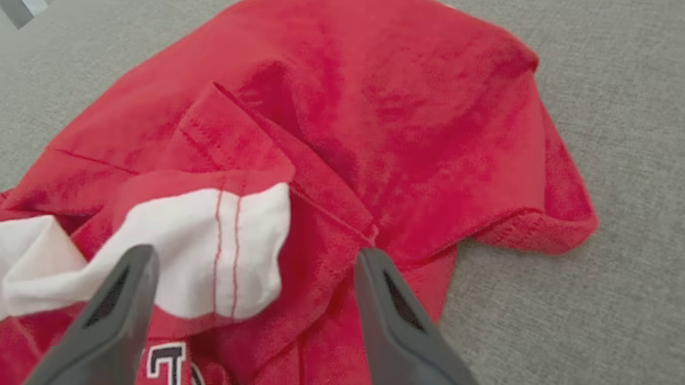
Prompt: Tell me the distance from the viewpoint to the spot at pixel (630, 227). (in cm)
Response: ~16.4 cm

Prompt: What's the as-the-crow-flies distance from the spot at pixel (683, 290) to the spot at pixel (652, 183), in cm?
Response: ~3.8 cm

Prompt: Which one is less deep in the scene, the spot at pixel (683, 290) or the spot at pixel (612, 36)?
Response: the spot at pixel (683, 290)

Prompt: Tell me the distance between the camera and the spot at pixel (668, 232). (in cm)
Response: ~15.9 cm

